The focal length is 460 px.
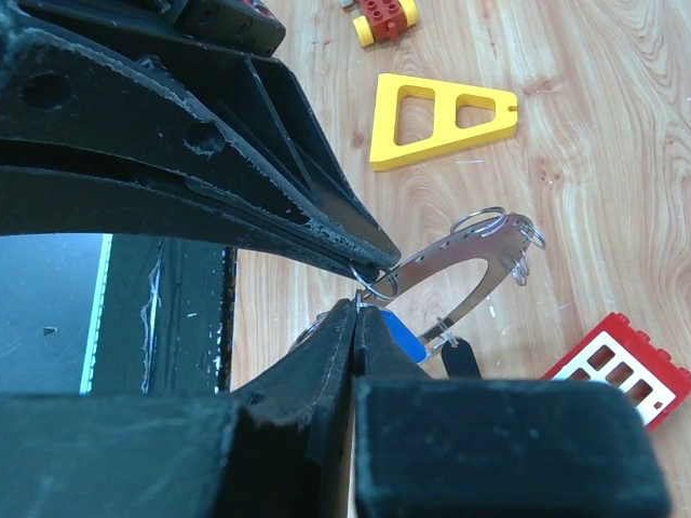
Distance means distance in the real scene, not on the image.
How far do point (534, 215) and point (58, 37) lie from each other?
34.5 cm

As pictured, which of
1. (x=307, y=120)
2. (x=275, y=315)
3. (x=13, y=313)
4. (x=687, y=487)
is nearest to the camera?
(x=307, y=120)

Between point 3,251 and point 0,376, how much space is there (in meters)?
0.129

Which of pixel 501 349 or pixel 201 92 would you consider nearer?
pixel 201 92

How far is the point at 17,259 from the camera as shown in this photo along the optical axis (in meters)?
0.481

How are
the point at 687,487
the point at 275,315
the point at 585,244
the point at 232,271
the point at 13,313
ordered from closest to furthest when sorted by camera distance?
the point at 687,487, the point at 585,244, the point at 275,315, the point at 232,271, the point at 13,313

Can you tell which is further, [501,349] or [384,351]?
[501,349]

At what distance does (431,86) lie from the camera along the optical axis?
1.348 feet

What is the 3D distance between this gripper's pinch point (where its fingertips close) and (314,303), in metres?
0.237

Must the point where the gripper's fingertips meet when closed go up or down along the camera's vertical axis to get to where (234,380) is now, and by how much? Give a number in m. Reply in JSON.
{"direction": "down", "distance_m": 0.080}

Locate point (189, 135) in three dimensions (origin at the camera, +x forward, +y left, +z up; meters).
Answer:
(0.106, 0.035, 0.028)

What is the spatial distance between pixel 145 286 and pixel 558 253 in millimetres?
355

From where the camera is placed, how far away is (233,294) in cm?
41.2

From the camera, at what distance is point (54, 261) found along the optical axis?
1.535 ft

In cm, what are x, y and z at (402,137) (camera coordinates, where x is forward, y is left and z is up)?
(41.6, -5.2, 11.0)

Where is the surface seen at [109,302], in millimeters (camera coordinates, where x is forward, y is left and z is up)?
(433, 212, -40)

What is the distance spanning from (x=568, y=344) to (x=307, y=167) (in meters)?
0.255

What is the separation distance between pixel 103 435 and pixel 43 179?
0.262 feet

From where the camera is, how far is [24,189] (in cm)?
9.4

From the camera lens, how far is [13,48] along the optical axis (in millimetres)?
73

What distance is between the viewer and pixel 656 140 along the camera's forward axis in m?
0.355

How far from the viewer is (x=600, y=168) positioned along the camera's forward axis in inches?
14.13

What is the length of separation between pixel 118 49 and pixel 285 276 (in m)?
0.308

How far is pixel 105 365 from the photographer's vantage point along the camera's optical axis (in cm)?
41.2

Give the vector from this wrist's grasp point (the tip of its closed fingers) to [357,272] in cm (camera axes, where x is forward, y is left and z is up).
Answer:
(0.3, 0.0, 1.3)

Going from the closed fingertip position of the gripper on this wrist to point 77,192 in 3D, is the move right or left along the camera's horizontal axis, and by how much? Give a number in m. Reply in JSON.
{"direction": "left", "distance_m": 0.061}
